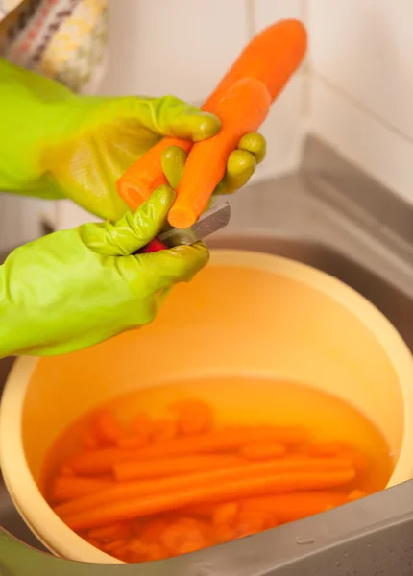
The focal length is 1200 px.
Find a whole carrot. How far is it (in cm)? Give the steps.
Location: (205, 479)
Edges: (55, 508), (349, 462)
Apparent size = √((349 − 55)² + (508 − 462)²) = 298 px
Actual size ≈ 22.3 cm
Distance = focal length × actual size / apparent size = 1200 × 22.3 / 298 = 89.8 cm
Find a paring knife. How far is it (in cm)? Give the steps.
Location: (194, 231)
Edges: (139, 252), (230, 212)
Apparent size = √((230 − 139)² + (252 − 212)²) = 99 px
Actual size ≈ 6.3 cm
Distance = focal length × actual size / apparent size = 1200 × 6.3 / 99 = 76.4 cm
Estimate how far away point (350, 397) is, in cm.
97.4
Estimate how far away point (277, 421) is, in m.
0.982
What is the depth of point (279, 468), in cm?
90.6
